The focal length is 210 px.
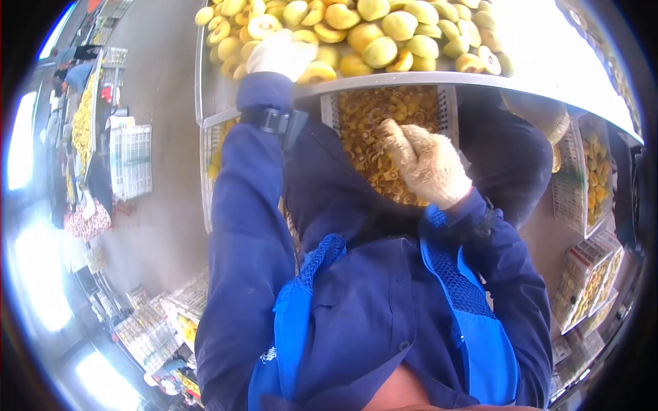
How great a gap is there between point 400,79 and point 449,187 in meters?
0.203

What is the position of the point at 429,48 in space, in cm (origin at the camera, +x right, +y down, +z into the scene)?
(18.0, -27.4, 26.9)

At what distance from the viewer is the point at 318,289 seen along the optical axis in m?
0.259

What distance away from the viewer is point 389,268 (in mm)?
275

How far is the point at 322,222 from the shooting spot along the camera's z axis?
41.1 cm

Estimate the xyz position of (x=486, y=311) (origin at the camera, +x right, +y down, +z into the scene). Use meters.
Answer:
(0.197, 0.135, 0.180)

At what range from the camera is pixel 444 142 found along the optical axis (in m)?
0.251

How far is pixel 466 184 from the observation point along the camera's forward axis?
24.9cm

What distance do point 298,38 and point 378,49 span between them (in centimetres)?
16.7

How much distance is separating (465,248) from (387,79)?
1.015ft

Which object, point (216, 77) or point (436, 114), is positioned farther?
point (436, 114)

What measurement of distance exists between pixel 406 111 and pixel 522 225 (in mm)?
448

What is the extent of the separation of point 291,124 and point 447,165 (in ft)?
0.783

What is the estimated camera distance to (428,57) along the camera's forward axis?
28.2 centimetres

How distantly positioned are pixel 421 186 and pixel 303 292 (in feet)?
0.669

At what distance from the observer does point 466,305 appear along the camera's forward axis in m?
0.183

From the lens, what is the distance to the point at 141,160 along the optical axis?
105.4 cm

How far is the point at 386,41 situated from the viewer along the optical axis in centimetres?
27.4

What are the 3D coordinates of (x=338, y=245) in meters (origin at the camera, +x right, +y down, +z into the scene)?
(0.019, 0.080, 0.386)
